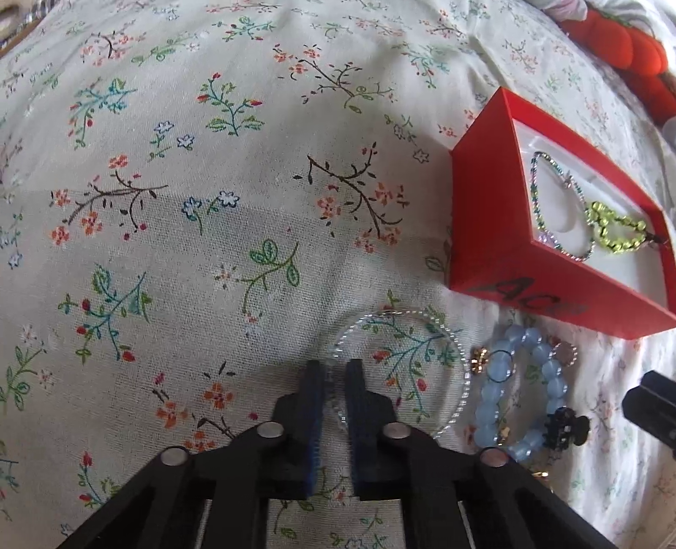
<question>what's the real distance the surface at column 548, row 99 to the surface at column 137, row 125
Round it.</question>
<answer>about 38cm</answer>
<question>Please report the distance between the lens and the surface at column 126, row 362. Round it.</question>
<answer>about 10cm</answer>
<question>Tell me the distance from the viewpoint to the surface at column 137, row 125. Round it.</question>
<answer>about 12cm</answer>
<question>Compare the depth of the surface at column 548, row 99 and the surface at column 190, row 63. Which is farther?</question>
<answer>the surface at column 548, row 99</answer>
